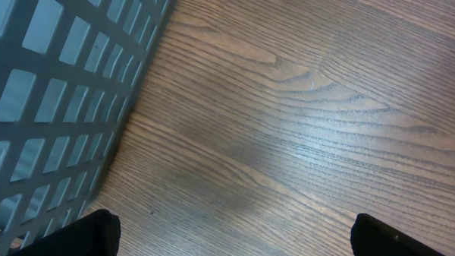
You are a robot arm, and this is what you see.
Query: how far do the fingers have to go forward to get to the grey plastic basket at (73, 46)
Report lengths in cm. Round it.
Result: Close to 7 centimeters.
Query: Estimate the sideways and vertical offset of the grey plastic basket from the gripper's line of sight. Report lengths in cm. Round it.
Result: About 9 centimeters left and 6 centimeters up.
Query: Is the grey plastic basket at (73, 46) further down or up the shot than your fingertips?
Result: The grey plastic basket at (73, 46) is further up in the shot.
